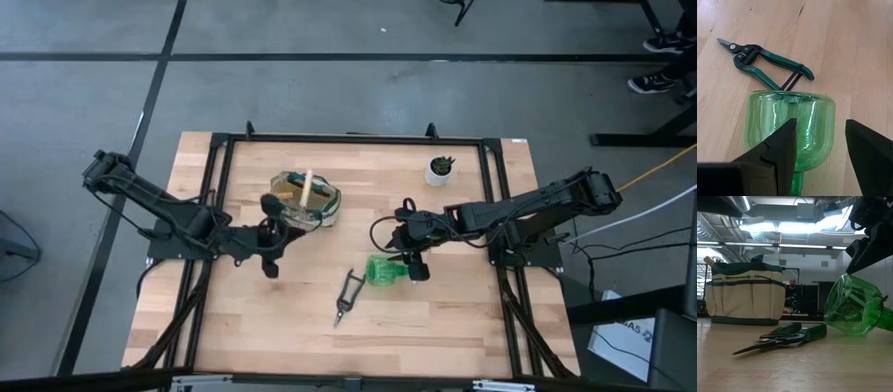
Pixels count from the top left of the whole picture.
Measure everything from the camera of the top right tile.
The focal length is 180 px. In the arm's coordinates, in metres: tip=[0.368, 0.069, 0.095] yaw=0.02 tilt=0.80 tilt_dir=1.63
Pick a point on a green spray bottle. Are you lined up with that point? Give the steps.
Green spray bottle: pixel (815, 129)
Where the gripper would land if lowered straight down: (823, 137)
Gap right in the image ≈ -0.006 m
Gap up in the image ≈ 0.005 m
Image right, in the arm's axes = (cos(yaw), sin(yaw)) = (cos(0.02), sin(0.02)) = (1.000, 0.020)
Image up, in the arm's axes = (-sin(yaw), cos(yaw)) = (-0.020, 1.000)
Move = gap right × image right + gap up × image up = -0.006 × (1.000, 0.020) + 0.005 × (-0.020, 1.000) = (-0.006, 0.005) m
Target = tip + move = (0.368, 0.069) + (-0.006, 0.005) = (0.362, 0.074) m
Distance to move = √((-0.006)² + 0.005²) = 0.008 m
Lined up (within 0.02 m)? 0.008 < 0.02, so yes
